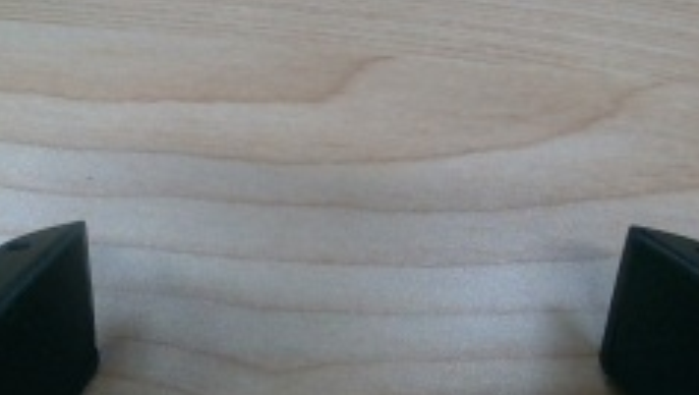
Prompt: If you stretched a string from the spot at x=266, y=222 straight to the spot at x=505, y=22, how long would it be, in centimetres? Round it. Number only.
Response: 9

Prompt: distance camera the spot at x=505, y=22
I need it in centimetres. Round it. Number only.
Response: 18

Prompt: Compute the depth of the spot at x=134, y=296 in camera coordinates. I need it in centimetres. Round it. Number only.
Response: 14

Prompt: Depth ordering question: the spot at x=408, y=45 in front of the spot at x=240, y=237 relative to the camera? (yes/no)
Response: No.

Prompt: How far away does the spot at x=266, y=222 sit from the point where this was shot, in centimetres? Round it. Number only.
Response: 15

Prompt: Depth of the spot at x=488, y=234 from the viewer, in centimetres? Round it. Number only.
Response: 15

